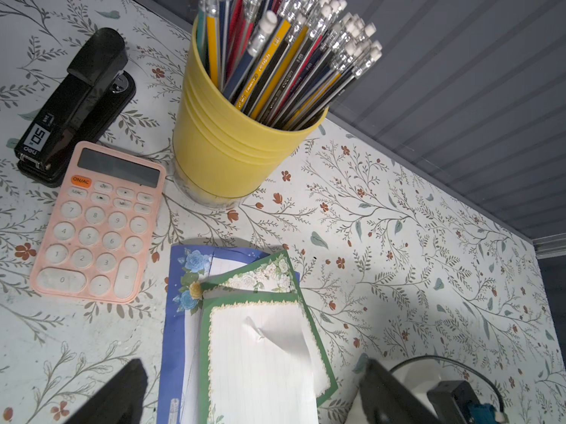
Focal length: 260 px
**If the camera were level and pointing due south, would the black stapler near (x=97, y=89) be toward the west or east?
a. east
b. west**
a

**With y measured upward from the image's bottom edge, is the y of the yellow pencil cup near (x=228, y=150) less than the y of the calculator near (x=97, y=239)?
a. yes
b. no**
b

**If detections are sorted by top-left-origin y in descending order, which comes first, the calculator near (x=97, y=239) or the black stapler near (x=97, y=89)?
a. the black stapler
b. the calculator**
b

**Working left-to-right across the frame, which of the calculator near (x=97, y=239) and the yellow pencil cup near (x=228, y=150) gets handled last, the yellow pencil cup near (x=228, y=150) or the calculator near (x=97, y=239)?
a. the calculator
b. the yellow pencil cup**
b

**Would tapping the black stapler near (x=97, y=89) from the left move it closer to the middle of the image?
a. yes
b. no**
a

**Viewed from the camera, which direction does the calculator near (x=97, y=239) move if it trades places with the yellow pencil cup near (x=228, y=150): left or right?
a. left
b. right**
b

